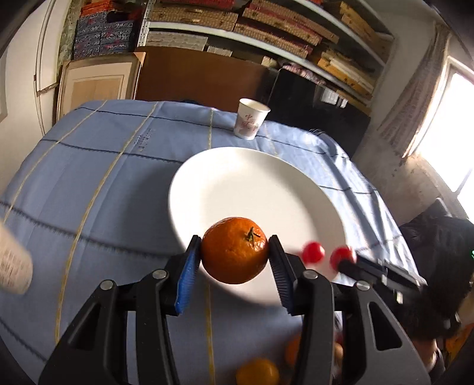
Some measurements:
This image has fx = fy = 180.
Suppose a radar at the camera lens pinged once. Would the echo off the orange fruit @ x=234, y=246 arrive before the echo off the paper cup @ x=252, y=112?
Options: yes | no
yes

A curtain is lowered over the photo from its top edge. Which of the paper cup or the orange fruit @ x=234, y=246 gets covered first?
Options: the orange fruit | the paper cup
the paper cup

